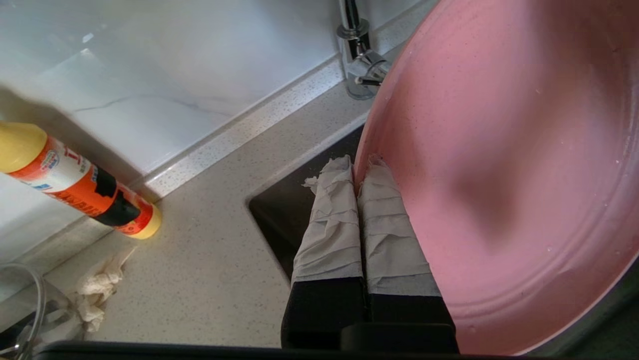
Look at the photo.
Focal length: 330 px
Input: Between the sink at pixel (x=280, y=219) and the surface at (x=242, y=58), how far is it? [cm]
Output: 23.5 centimeters
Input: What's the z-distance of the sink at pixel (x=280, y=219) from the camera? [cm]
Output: 47.9 centimeters
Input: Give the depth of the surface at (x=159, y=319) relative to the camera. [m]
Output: 0.431 meters
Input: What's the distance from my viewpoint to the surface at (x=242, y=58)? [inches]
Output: 18.2 inches
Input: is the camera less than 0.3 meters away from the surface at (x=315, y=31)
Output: No
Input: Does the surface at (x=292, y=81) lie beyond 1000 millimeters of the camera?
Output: No
